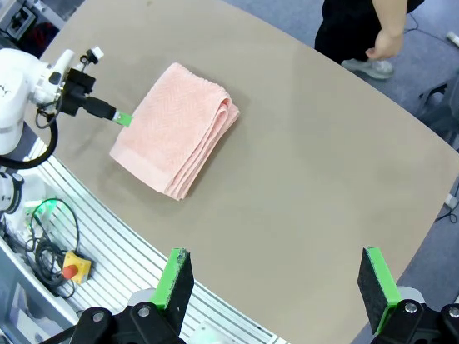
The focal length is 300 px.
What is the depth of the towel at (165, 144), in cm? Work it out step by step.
Physical size ≈ 25.2 cm
Edges: (142, 180), (208, 81)
Apparent size = √((208 − 142)² + (180 − 81)²) = 119 px
Depth = focal length × physical size ÷ apparent size = 300 × 25.2 ÷ 119 = 63.5 cm
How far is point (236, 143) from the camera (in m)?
0.67
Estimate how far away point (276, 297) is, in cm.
63.3
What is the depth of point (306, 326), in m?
0.62
